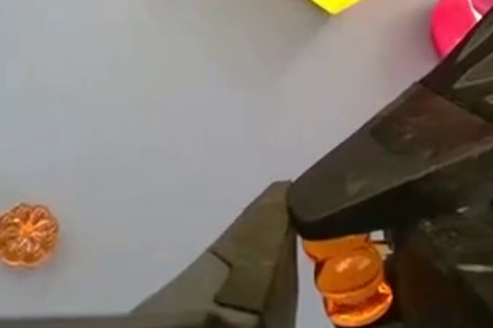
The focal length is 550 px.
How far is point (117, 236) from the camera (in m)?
0.228
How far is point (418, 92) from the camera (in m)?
0.105
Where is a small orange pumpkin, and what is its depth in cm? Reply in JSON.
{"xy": [348, 285], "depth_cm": 9.3}
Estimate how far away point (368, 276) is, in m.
0.094
